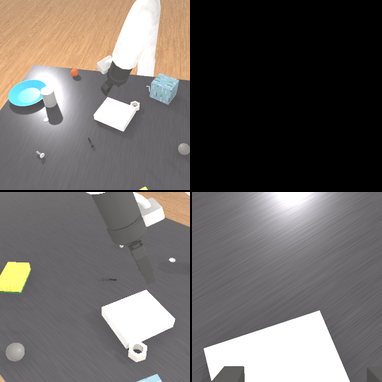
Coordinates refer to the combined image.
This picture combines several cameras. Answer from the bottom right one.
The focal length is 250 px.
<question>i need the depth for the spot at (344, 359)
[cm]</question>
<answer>Roughly 26.8 cm.</answer>
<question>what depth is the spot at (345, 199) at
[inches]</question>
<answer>Roughly 14.0 in from the viewpoint.</answer>
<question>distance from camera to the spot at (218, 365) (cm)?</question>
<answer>Looks like 22.3 cm.</answer>
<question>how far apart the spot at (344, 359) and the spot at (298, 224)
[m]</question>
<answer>Estimated: 0.178 m.</answer>
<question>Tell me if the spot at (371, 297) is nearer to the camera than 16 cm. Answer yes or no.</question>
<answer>no</answer>
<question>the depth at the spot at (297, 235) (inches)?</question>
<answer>Roughly 12.7 in.</answer>
